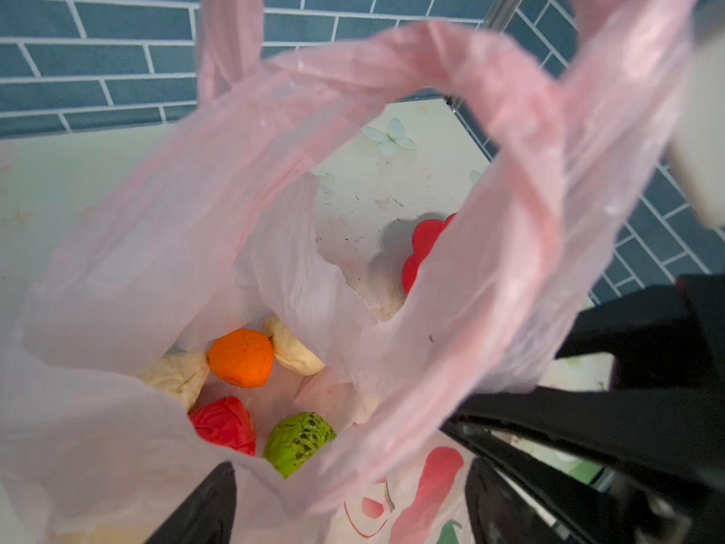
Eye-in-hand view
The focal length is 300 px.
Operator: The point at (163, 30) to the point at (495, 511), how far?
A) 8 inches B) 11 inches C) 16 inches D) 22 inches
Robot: D)
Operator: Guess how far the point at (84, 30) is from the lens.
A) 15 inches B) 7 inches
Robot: A)
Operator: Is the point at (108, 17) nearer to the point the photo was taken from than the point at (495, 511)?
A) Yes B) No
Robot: B)
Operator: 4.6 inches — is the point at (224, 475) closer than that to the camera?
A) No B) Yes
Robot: B)
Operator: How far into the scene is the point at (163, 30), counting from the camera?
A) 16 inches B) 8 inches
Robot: A)
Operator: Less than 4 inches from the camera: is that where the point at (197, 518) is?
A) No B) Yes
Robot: B)
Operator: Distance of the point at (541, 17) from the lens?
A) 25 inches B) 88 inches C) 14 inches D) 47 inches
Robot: A)
